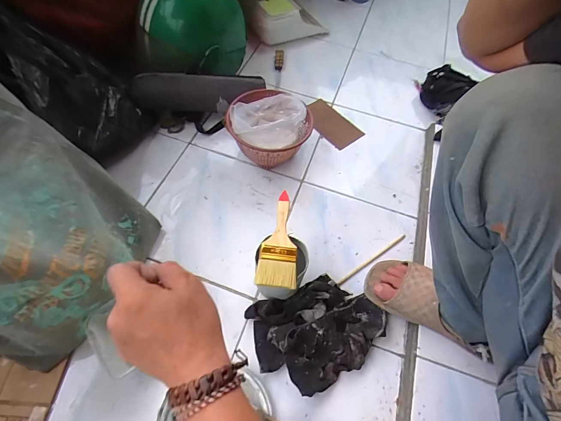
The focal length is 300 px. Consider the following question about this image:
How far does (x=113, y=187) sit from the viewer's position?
0.530 metres

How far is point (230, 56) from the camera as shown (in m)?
0.886

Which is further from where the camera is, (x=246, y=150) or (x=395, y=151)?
(x=395, y=151)

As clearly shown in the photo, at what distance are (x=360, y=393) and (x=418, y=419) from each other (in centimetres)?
9.1

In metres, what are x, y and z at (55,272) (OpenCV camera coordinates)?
(-0.287, 0.079, 0.380)

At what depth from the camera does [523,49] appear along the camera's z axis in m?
0.281

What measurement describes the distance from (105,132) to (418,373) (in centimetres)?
75.9

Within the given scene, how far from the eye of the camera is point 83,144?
0.597m

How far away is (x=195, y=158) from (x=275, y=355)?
479 millimetres

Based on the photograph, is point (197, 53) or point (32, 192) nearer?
point (32, 192)

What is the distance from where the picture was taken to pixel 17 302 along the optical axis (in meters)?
0.382

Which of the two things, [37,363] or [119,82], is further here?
[119,82]

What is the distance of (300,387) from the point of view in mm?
474

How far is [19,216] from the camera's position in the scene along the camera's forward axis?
39.9cm

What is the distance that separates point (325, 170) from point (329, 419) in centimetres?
50.9

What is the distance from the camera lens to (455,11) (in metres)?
1.608

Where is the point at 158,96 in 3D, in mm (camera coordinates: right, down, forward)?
(-303, -282, 739)

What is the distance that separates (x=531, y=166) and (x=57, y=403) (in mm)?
690

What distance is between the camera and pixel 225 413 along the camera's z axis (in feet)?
0.636

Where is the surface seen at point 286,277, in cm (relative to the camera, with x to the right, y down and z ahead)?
(0.9, 10.1, 45.2)

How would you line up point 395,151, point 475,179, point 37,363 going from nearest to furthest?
point 475,179 < point 37,363 < point 395,151

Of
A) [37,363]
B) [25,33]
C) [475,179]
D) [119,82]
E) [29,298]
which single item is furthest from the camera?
[119,82]

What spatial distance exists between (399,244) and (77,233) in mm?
596
